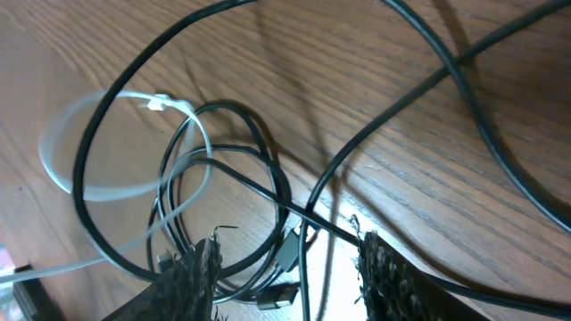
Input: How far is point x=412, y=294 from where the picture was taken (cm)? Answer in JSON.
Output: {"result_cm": 6.4}
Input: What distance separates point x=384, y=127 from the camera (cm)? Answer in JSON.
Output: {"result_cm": 15.4}
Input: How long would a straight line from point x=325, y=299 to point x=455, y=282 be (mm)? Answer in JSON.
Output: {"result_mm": 78}
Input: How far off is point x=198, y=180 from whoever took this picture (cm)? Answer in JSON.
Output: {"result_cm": 24.0}
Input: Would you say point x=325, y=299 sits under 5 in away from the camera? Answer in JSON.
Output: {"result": false}
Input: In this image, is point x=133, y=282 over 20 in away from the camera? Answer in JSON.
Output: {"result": false}
